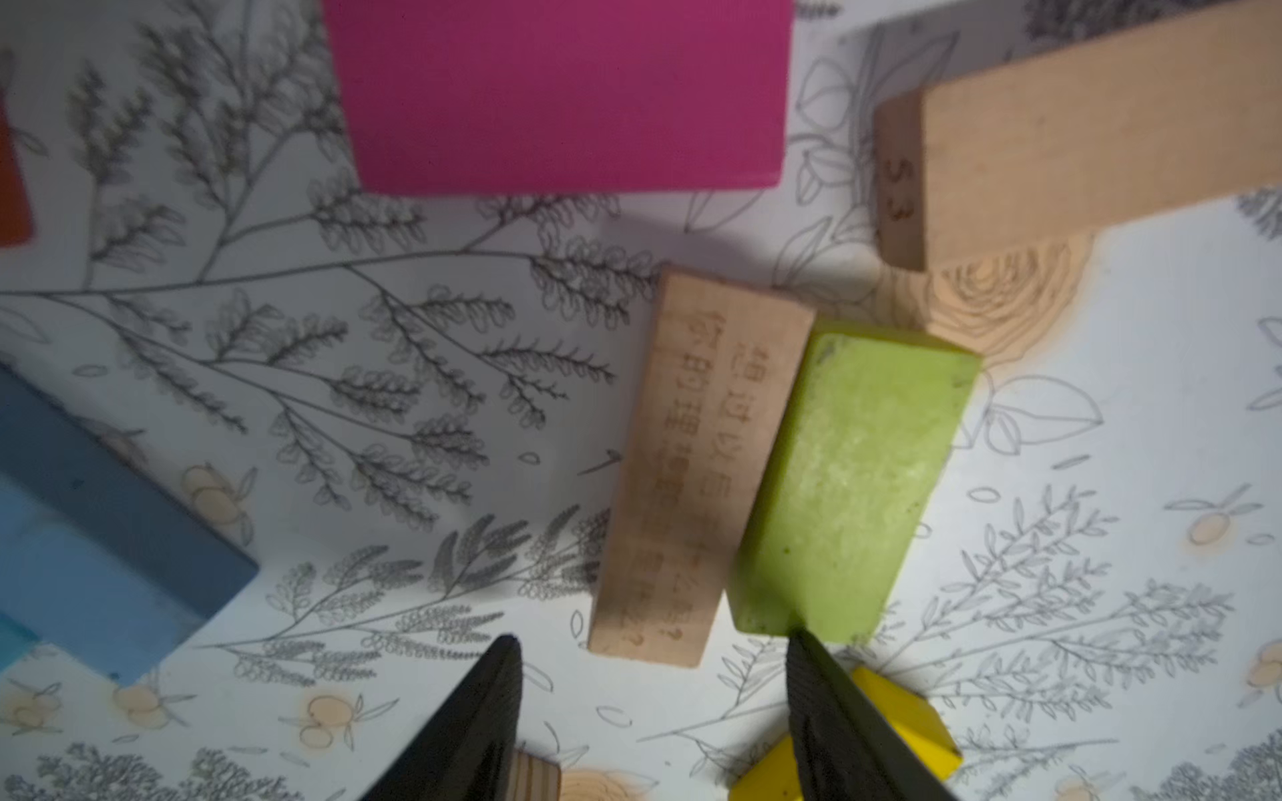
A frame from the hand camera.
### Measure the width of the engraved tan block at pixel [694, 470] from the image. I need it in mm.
Looks like 25 millimeters.

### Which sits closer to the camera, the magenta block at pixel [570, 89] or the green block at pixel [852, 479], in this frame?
It looks like the magenta block is nearer.

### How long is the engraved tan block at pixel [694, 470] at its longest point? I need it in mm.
74 millimeters, roughly.

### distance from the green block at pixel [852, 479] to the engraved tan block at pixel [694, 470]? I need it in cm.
approx 2.9 centimeters

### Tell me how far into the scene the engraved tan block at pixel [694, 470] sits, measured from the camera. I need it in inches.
That's 3.2 inches.

